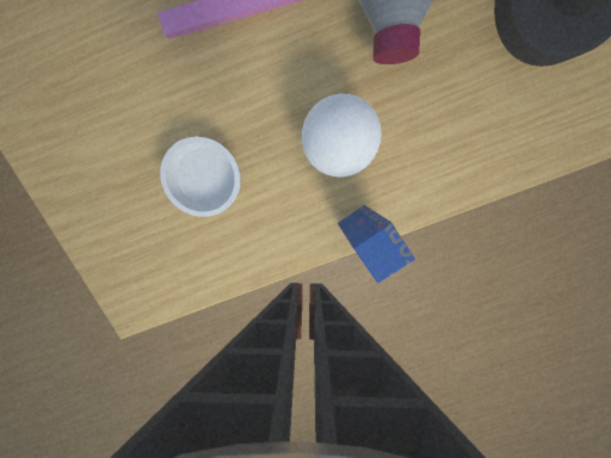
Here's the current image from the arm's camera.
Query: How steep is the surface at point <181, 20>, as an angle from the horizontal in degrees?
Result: 0
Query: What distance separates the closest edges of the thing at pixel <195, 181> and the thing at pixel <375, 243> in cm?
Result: 8.7
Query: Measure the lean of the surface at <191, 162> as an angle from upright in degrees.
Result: 90
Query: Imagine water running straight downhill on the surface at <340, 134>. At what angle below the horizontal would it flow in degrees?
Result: 8
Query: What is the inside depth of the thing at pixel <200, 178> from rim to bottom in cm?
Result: 1.3
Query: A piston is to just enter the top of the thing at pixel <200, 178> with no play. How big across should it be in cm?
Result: 5.3
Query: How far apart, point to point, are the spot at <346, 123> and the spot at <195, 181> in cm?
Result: 13.3
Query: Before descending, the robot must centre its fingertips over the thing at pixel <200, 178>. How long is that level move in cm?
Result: 9.3
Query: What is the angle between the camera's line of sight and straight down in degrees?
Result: 14
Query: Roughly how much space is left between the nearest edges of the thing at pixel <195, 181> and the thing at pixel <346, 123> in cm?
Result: 5.3
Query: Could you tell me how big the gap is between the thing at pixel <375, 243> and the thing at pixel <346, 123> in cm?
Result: 3.1
